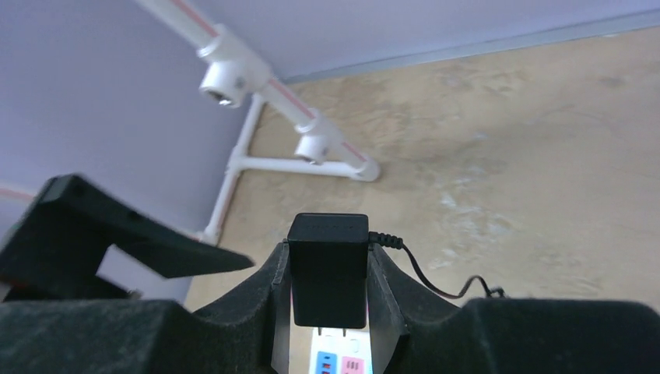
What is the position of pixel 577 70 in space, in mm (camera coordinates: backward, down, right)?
(-432, -157, 313)

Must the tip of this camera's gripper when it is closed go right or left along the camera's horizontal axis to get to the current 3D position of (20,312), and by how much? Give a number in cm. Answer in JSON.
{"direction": "left", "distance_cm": 3.0}

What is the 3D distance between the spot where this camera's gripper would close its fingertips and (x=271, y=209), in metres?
0.549

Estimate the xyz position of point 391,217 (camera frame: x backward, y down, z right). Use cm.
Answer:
(-51.7, 4.0, 8.5)

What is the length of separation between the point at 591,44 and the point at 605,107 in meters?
0.099

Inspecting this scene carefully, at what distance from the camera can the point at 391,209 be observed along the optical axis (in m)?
0.522

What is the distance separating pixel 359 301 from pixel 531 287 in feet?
1.043

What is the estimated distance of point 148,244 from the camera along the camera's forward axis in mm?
210

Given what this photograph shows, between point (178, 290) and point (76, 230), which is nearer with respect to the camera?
point (76, 230)

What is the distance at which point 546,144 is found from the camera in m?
0.423

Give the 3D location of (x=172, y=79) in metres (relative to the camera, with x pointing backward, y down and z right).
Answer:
(-0.714, -0.239, -0.349)

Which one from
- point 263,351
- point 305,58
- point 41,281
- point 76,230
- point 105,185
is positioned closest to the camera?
point 263,351

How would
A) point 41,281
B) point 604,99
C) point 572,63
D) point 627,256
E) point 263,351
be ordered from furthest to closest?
point 572,63, point 604,99, point 627,256, point 41,281, point 263,351

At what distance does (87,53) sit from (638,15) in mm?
842

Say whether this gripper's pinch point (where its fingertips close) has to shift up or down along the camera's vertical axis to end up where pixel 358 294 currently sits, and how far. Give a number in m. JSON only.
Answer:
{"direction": "down", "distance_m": 0.019}

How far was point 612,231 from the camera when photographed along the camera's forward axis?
14.01 inches

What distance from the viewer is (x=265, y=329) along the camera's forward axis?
0.080 m

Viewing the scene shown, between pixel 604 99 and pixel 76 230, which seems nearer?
pixel 76 230

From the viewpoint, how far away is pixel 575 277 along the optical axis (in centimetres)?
36.1

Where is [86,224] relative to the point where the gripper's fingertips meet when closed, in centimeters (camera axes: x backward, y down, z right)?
(-5.0, -0.7, -14.6)

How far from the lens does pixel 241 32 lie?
705mm

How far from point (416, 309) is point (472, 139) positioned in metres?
0.458

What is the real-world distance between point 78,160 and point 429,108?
62.0 centimetres

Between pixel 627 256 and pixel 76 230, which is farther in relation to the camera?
pixel 627 256

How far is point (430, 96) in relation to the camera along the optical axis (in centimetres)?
55.1

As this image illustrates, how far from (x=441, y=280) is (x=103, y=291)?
37.2 centimetres

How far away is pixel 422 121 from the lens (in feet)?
1.787
